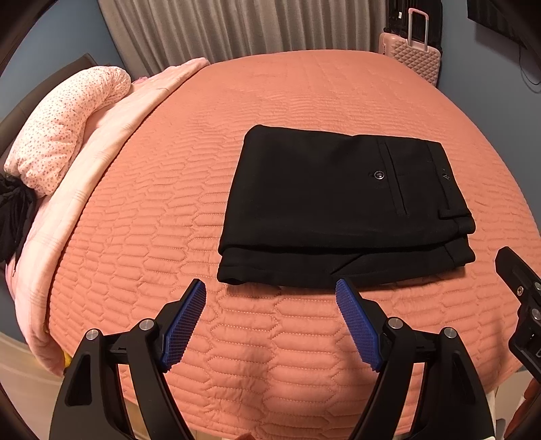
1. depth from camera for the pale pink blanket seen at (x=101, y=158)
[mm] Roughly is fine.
425mm
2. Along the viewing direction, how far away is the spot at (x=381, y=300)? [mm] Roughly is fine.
196mm
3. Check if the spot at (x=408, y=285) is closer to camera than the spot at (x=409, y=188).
yes
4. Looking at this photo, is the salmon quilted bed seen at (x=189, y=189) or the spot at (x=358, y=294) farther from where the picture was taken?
the salmon quilted bed seen at (x=189, y=189)
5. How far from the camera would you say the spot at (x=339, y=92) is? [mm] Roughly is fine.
469mm
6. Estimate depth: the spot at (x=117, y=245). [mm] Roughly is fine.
289mm
